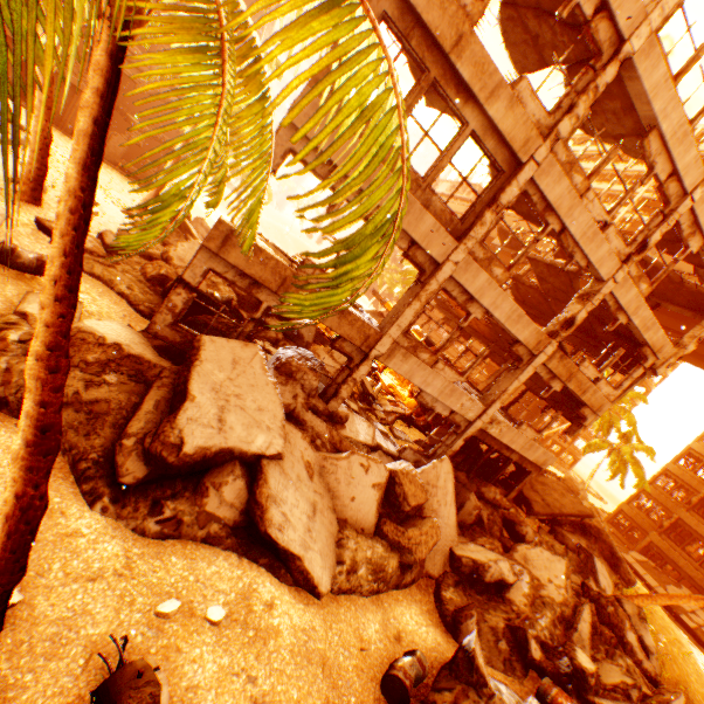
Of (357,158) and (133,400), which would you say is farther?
(133,400)

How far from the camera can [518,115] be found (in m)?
8.50

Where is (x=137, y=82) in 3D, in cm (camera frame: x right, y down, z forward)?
(-1332, -1674, 2393)

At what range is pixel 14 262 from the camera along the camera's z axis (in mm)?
8533

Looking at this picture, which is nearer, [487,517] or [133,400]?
[133,400]

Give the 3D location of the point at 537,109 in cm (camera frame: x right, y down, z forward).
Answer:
(428, -559, 865)

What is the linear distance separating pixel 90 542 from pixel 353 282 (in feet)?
18.2

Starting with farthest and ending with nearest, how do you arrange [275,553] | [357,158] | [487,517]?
1. [487,517]
2. [275,553]
3. [357,158]

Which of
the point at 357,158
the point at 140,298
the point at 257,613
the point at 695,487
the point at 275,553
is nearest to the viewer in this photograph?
the point at 357,158

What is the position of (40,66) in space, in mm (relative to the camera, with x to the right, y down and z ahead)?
(-1912, -1753, 2378)

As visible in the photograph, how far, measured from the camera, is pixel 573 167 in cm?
958

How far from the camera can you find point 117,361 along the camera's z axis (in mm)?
7471

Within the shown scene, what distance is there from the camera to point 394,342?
410 inches

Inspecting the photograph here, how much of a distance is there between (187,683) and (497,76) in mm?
11619

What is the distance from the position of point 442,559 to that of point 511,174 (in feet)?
33.4

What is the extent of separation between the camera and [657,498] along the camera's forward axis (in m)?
36.1

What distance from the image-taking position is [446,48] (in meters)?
7.54

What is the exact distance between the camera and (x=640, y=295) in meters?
12.1

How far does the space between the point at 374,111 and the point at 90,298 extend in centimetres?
1022

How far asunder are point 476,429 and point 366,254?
11.6 meters

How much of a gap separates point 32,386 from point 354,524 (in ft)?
23.3

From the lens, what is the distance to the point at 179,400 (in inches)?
281

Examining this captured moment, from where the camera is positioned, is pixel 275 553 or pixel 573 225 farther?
pixel 573 225
